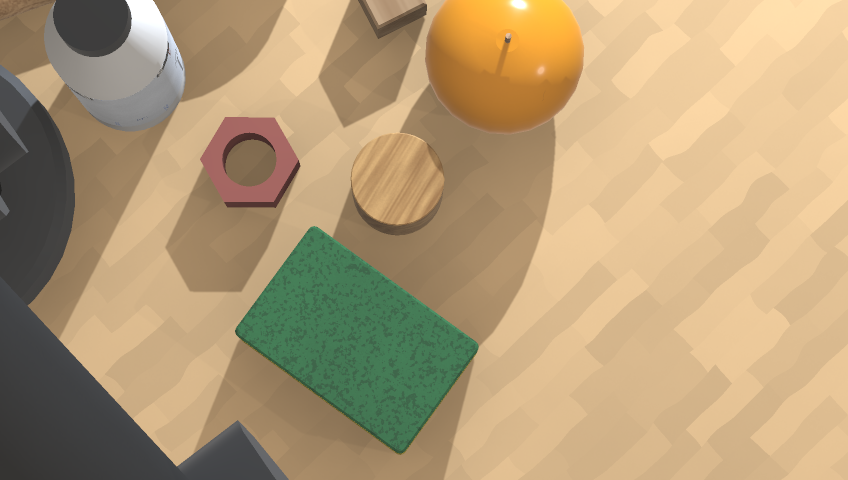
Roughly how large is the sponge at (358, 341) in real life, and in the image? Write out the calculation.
Physical span ≈ 9.2 cm
Opposite edges: (272, 278), (441, 401)
Apparent span = √((441 − 272)² + (401 − 278)²) = 209 px
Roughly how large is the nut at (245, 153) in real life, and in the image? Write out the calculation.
Physical span ≈ 4.6 cm
Opposite edges: (225, 117), (275, 206)
Apparent span = √((275 − 225)² + (206 − 117)²) = 102 px
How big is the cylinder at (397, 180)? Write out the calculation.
Physical span ≈ 4.6 cm
Opposite edges: (397, 133), (397, 234)
Apparent span = 234 − 133 = 101 px
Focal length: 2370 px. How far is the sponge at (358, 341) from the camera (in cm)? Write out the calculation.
Depth = focal length × physical span / apparent span = 2370 × 9.2 / 209 = 104.3 cm
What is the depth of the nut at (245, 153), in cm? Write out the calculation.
Depth = focal length × physical span / apparent span = 2370 × 4.6 / 102 = 106.9 cm
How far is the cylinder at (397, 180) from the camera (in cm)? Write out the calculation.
Depth = focal length × physical span / apparent span = 2370 × 4.6 / 101 = 107.9 cm
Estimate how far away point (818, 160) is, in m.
1.09
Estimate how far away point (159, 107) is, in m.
1.06
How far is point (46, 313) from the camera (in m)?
1.08
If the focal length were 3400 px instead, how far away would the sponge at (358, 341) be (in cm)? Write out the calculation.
Depth = focal length × physical span / apparent span = 3400 × 9.2 / 209 = 149.7 cm
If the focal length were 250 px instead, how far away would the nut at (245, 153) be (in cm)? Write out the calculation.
Depth = focal length × physical span / apparent span = 250 × 4.6 / 102 = 11.3 cm
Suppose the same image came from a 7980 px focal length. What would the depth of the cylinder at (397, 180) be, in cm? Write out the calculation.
Depth = focal length × physical span / apparent span = 7980 × 4.6 / 101 = 363.4 cm
